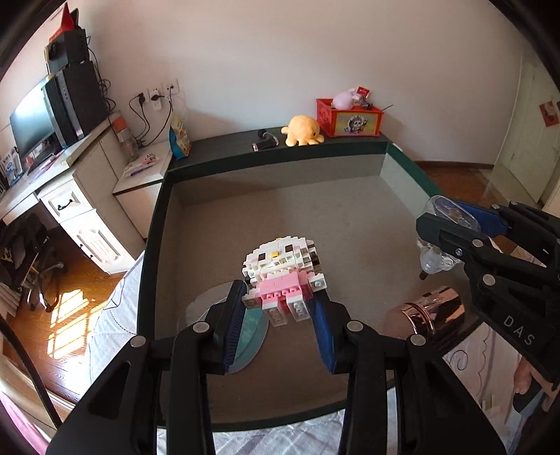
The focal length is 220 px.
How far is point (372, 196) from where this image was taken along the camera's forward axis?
0.817 ft

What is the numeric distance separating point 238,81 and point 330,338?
1.17m

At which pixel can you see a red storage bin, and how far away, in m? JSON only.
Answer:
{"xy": [348, 117], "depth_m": 0.951}

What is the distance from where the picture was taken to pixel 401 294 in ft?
0.54

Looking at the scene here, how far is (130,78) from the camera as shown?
2.312 feet

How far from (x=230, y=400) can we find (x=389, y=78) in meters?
1.56

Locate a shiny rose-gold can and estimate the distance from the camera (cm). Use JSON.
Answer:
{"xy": [429, 312], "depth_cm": 11.0}

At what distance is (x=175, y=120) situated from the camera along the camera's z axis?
34.52 inches

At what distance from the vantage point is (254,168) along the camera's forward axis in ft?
0.76

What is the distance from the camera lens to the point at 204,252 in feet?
0.66

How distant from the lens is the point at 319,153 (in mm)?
235

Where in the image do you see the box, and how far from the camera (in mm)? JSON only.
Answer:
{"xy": [149, 252], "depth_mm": 145}

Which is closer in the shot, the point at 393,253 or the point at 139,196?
the point at 393,253

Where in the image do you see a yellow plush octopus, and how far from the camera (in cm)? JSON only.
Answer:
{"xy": [303, 130], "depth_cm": 89.3}

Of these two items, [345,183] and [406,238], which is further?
[345,183]

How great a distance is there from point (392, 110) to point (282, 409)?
1595 mm

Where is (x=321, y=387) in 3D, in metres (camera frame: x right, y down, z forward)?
(0.033, 0.111, 0.121)

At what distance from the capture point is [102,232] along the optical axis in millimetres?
754

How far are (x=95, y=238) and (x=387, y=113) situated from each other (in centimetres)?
185.7

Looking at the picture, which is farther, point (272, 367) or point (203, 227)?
point (203, 227)

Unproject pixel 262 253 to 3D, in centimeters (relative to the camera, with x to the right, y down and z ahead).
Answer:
(-0.7, 1.2, 11.5)
